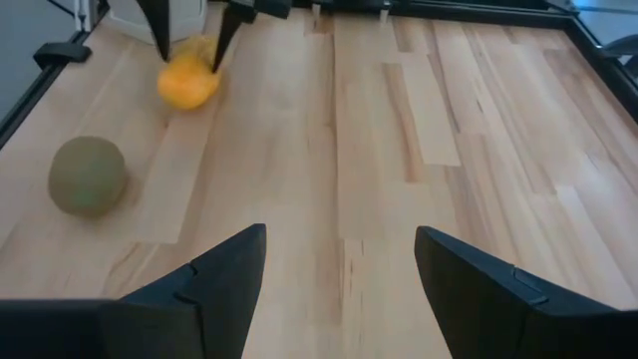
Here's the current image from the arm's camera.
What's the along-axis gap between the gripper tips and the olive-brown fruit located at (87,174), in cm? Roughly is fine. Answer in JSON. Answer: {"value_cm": 15}
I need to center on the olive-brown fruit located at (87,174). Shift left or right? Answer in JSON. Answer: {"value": "left"}
